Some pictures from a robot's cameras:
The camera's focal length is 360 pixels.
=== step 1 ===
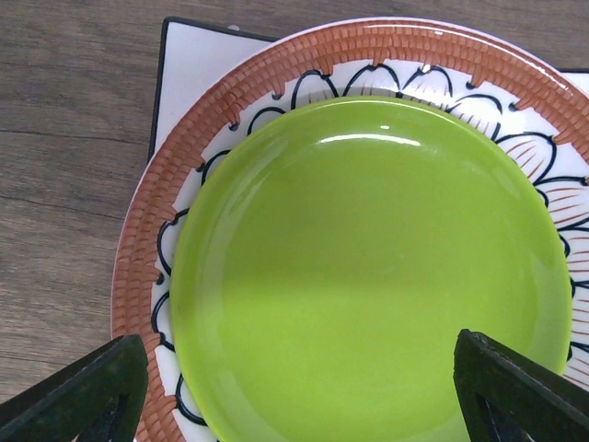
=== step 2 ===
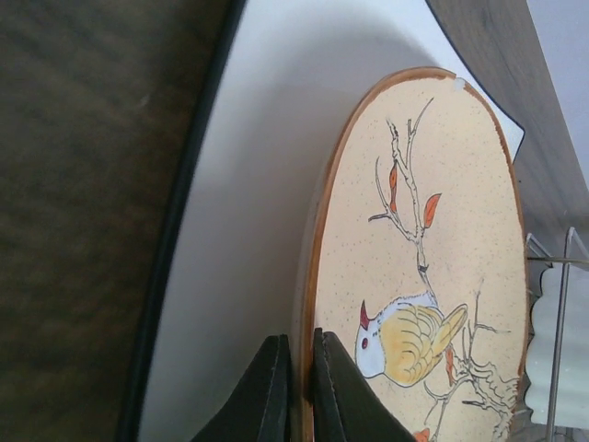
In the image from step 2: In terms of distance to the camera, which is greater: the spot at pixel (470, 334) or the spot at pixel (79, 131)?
the spot at pixel (470, 334)
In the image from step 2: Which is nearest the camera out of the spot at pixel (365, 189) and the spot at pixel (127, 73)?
the spot at pixel (127, 73)
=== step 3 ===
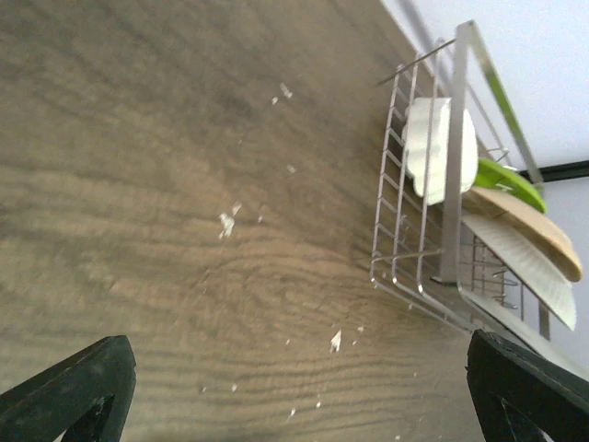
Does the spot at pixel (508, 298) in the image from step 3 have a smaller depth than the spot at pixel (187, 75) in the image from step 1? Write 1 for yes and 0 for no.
0
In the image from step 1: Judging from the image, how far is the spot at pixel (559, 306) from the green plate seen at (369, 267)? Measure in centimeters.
7.7 cm
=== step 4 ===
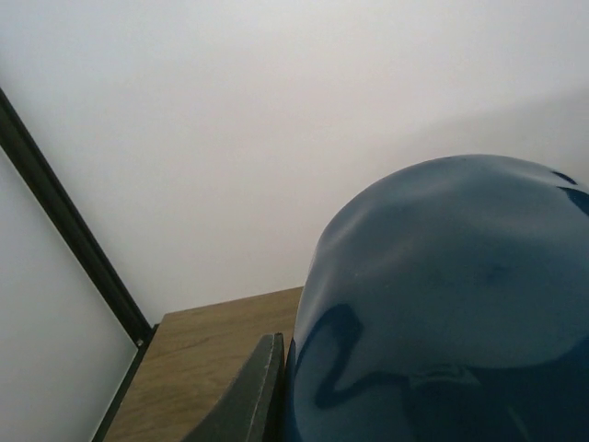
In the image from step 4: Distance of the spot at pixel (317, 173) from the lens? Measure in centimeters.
54.3 cm
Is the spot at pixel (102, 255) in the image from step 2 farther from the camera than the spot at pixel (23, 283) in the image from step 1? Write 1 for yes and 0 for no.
0
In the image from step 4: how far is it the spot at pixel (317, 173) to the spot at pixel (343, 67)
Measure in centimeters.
15.1 cm
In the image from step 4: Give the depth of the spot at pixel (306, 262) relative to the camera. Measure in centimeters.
62.1 cm
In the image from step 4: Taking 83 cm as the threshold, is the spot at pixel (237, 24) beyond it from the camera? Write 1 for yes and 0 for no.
0
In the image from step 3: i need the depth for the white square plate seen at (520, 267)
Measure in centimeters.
40.5 cm
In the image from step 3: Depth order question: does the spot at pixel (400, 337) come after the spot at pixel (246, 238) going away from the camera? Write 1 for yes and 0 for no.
1
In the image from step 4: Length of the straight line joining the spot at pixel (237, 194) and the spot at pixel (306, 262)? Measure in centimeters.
16.7 cm
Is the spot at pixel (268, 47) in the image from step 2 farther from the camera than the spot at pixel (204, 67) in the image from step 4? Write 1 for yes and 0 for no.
0
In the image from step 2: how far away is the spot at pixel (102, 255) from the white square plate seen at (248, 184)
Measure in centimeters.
3.8 cm
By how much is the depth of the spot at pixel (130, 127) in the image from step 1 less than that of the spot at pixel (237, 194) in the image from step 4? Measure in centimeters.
38.1 cm
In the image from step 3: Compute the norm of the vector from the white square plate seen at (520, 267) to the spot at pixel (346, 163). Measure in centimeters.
23.2 cm
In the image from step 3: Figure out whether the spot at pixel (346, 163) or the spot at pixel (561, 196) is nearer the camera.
the spot at pixel (346, 163)
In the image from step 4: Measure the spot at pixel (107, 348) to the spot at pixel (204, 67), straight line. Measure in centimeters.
48.8 cm
